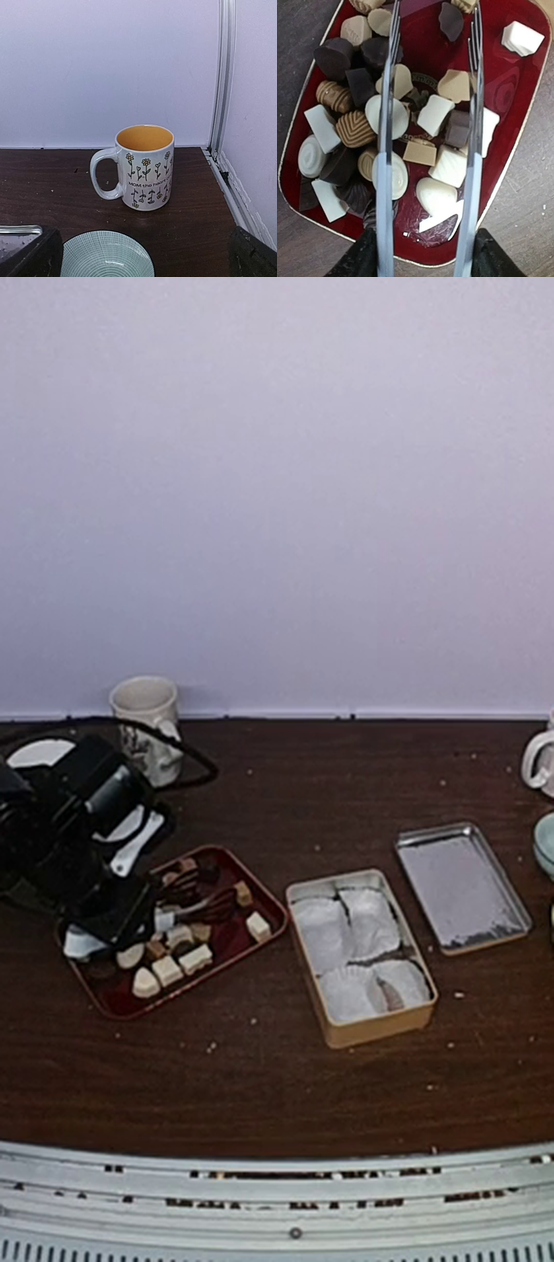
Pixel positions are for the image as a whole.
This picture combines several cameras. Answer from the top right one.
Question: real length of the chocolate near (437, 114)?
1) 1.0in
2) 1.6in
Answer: 1) 1.0in

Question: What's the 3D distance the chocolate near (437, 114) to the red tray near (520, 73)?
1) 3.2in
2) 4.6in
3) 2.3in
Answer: 1) 3.2in

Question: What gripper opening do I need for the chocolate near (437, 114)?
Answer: 0.7in

